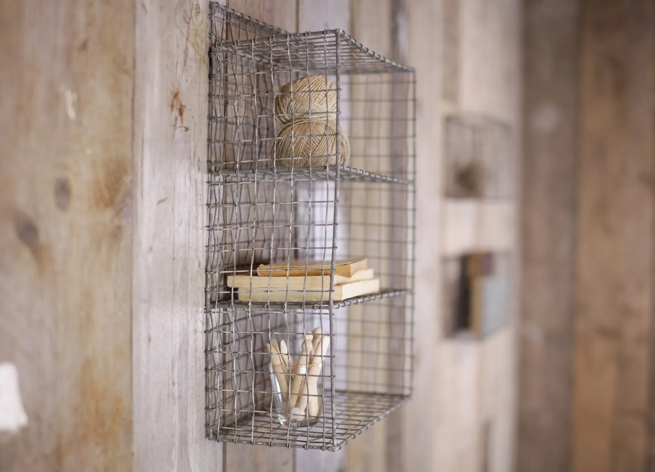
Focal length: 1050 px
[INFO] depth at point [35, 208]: 104.0cm
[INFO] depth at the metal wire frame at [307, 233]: 127.4cm
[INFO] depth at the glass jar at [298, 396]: 120.8cm
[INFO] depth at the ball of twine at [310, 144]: 116.7cm
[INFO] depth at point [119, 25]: 108.3cm
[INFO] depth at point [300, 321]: 137.0cm
